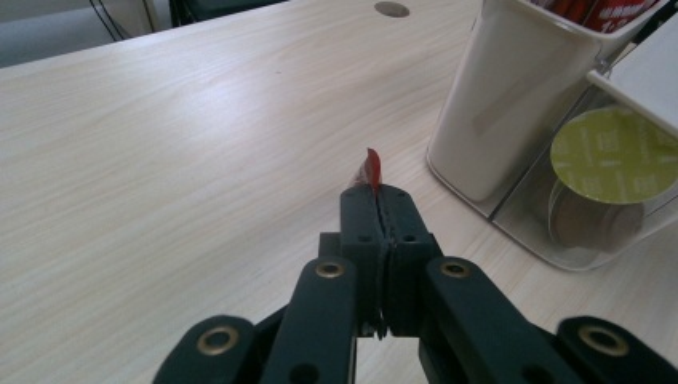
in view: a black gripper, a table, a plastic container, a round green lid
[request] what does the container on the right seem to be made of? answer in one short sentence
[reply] it seems to be made of plastic.
[request] distance from camera to the green lid at pixel (613, 157), in centimeters?
[reply] 17.1
[request] Tell me the distance between the camera and pixel (162, 276). Measure in centimeters.
[reply] 20.1
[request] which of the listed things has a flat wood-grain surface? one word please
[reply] table
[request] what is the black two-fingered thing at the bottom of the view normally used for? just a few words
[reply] gripping and picking up objects
[request] From this vantage point, how far off is pixel (370, 48), in centimeters?
[reply] 39.8
